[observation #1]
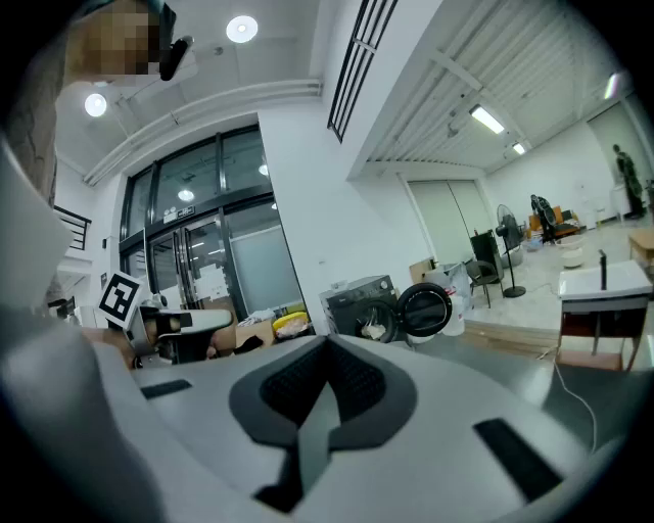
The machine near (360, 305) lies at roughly 1.2 meters from the camera.
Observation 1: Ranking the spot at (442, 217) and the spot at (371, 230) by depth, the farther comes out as the spot at (442, 217).
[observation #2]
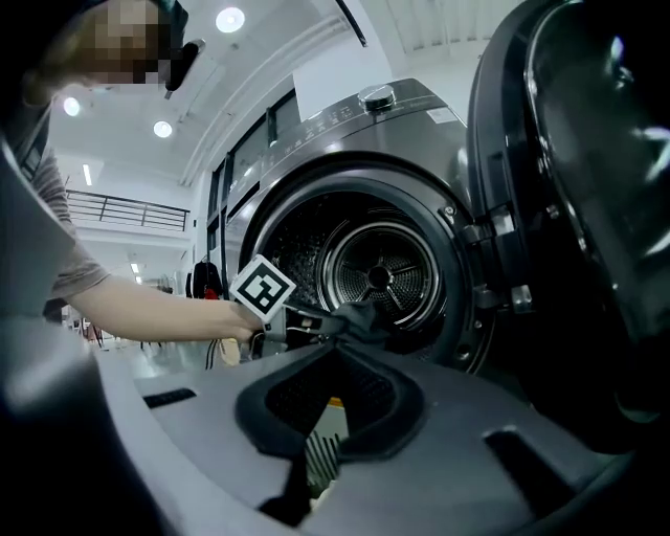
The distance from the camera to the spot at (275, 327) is 0.2 meters.
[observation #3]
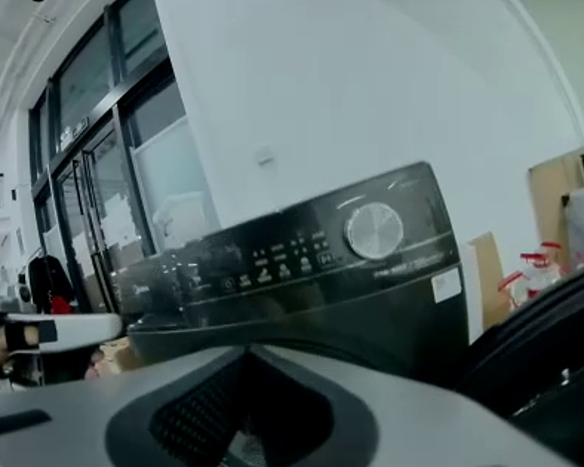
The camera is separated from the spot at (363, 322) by 0.3 meters.
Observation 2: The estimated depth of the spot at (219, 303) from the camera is 0.2 meters.
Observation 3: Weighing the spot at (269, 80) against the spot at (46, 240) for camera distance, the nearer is the spot at (269, 80).
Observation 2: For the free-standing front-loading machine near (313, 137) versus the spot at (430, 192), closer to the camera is the spot at (430, 192).
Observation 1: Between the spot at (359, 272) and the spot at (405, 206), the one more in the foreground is the spot at (359, 272).
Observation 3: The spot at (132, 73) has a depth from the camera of 1.5 meters.
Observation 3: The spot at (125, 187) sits 1.8 meters from the camera.
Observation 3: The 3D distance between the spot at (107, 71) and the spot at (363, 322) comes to 3.4 meters.
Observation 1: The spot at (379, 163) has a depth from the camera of 2.4 meters.
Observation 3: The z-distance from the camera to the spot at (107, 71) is 1.8 meters.
